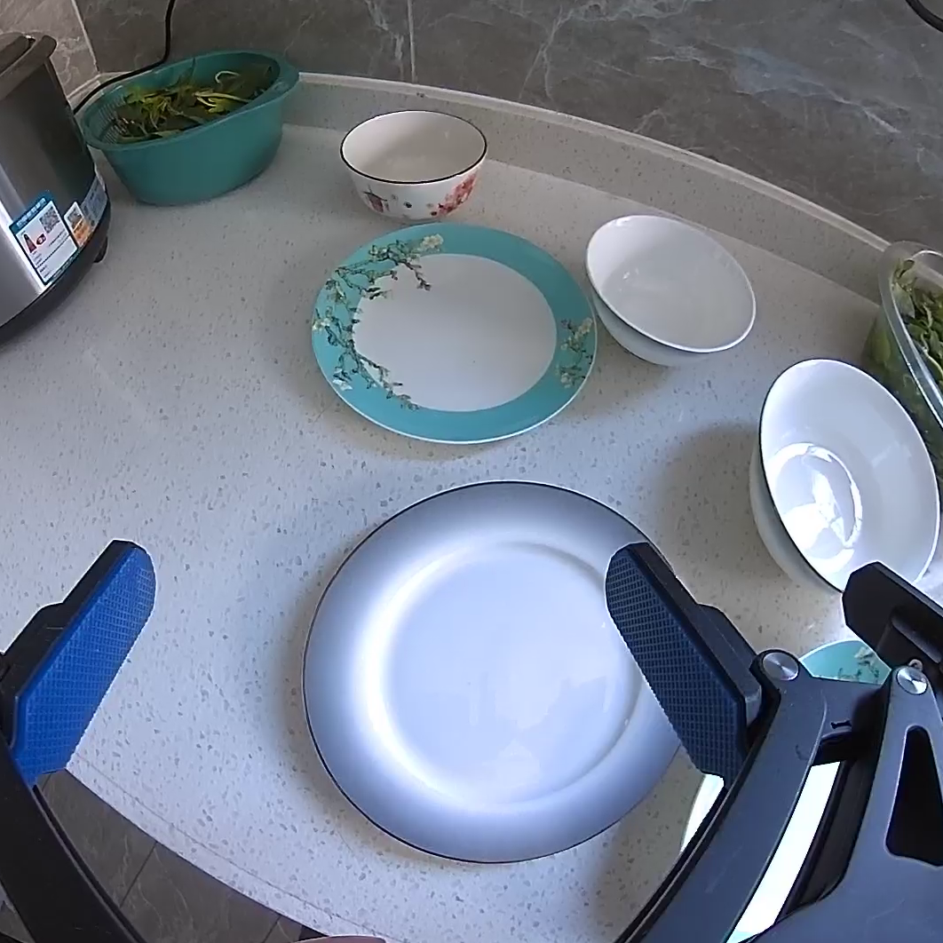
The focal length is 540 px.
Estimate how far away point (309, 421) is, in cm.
32.6
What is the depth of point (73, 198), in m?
0.359
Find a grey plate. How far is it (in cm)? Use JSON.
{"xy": [478, 701], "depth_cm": 23.5}
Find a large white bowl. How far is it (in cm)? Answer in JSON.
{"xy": [661, 273], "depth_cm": 33.9}
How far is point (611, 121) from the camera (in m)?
0.389
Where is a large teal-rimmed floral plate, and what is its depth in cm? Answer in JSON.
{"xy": [448, 333], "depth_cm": 35.5}
